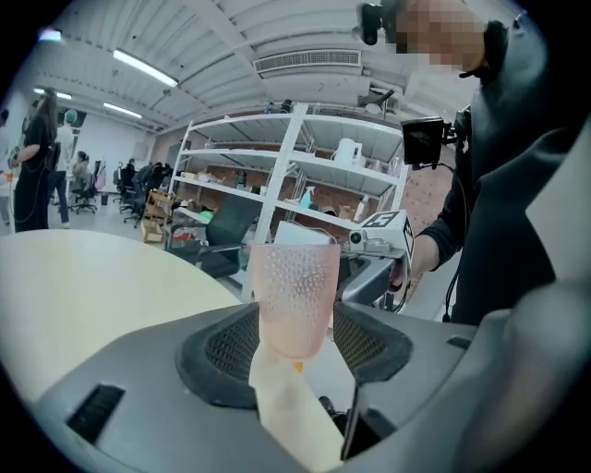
Q1. What's the distance from my viewpoint to the cup at (296, 286)? (Unit: inches)
A1. Approx. 3.6 in

Q2. What's the distance from my viewpoint to the point at (352, 207)? (Unit: inches)
A2. Approx. 66.3 in

Q3. What's the distance from my viewpoint to the point at (367, 260)? (Unit: inches)
A3. Approx. 6.8 in

Q4. What's the distance from my viewpoint to the point at (291, 343)? (Unit: inches)
A4. Approx. 3.8 in

Q5. What's the distance from my viewpoint to the point at (372, 288)? (Unit: inches)
A5. Approx. 5.3 in

Q6. What's the distance from my viewpoint to the point at (309, 277)? (Unit: inches)
A6. Approx. 3.6 in

Q7. What's the depth of the point at (294, 214) in this frame? (Unit: inches)
A7. Approx. 73.3 in

